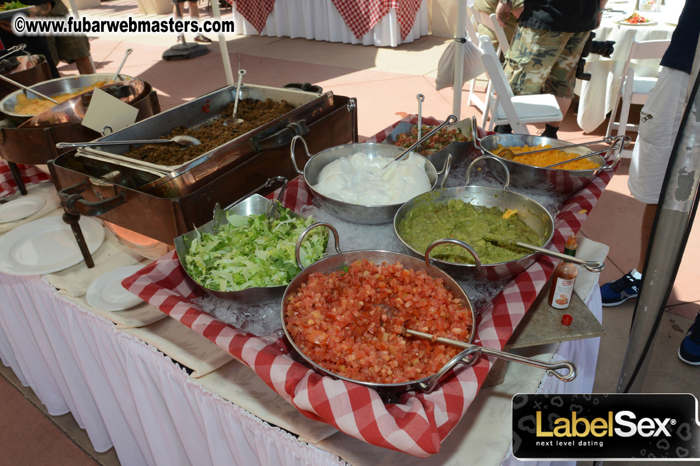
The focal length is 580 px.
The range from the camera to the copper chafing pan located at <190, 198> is 108.5 centimeters.
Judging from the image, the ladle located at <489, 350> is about 29.2 centimeters long.
